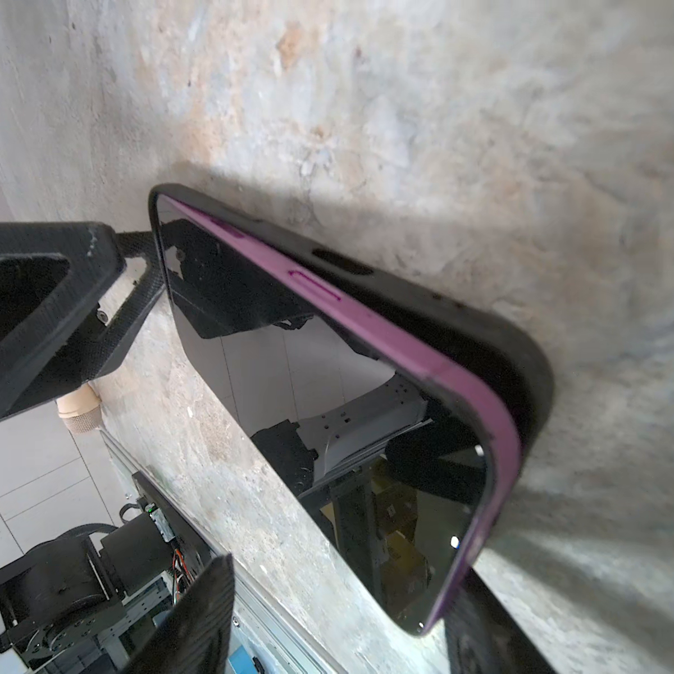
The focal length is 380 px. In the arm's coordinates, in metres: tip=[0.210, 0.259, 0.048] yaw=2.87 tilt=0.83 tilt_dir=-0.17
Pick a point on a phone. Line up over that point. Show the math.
Phone: at (395, 441)
Spot straight below the gripper: (364, 543)
Error right in the picture ≈ 0.006 m
Error up in the picture ≈ 0.037 m
Picture right, in the arm's axes = (cos(yaw), sin(yaw)) = (cos(2.87), sin(2.87)) = (-0.963, 0.268)
Picture up, in the arm's axes = (-sin(yaw), cos(yaw)) = (-0.268, -0.963)
Move = error right · picture right + error up · picture up = 0.006 · (-0.963, 0.268) + 0.037 · (-0.268, -0.963) = (-0.016, -0.034) m
Target = tip + move = (0.210, 0.259) + (-0.016, -0.034) = (0.194, 0.225) m
Distance to move = √((-0.016)² + (-0.034)²) = 0.038 m
Already lined up (within 0.02 m)? 0.038 ≥ 0.02, so no
